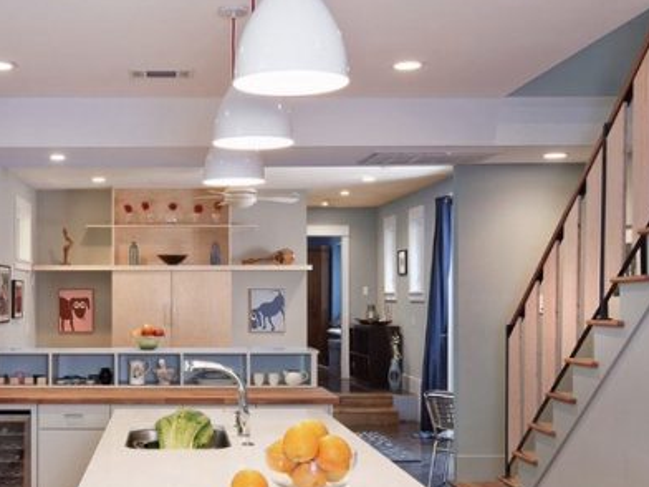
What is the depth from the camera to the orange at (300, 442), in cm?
252.1
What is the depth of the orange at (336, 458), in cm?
251.4
